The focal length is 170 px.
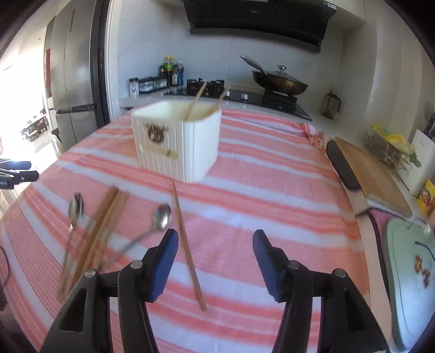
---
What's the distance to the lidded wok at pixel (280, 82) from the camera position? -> About 24.5 inches.
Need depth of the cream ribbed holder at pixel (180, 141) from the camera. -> Estimated at 10.3 inches.
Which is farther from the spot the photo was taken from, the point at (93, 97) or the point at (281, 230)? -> the point at (93, 97)
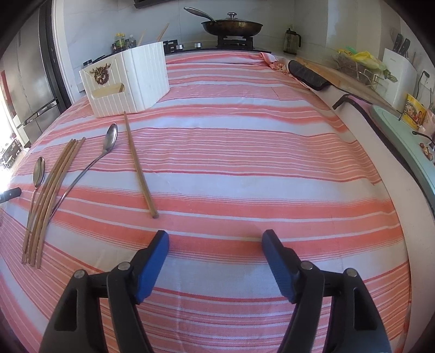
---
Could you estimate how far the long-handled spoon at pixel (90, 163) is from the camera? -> The camera is 7.1 inches from the long-handled spoon at pixel (90, 163).
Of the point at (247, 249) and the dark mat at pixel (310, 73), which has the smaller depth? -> I'd say the point at (247, 249).
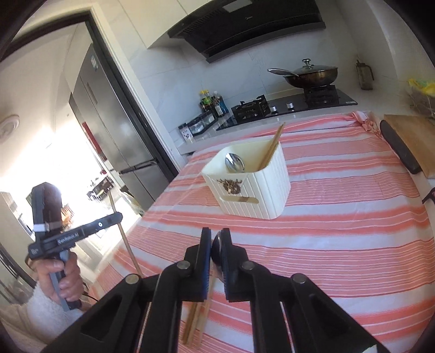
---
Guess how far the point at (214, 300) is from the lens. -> The point at (214, 300) sits about 9.4 inches away.
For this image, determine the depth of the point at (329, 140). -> Roughly 17.3 inches.
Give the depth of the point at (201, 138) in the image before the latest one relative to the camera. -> 7.6 inches from the camera.
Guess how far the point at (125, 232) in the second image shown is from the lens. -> Approximately 4.8 inches.
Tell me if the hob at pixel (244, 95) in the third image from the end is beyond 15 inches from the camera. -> Yes
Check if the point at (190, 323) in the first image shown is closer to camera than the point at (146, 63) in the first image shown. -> Yes
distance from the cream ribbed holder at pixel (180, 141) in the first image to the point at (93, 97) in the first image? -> It's about 35.5 inches.
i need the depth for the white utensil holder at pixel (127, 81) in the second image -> 8.2 inches or so.
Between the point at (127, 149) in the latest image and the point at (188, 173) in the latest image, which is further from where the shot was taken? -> It's the point at (127, 149) in the latest image.
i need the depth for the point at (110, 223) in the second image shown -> Close to 5.0 inches.
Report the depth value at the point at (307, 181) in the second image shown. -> Somewhere near 5.8 inches.
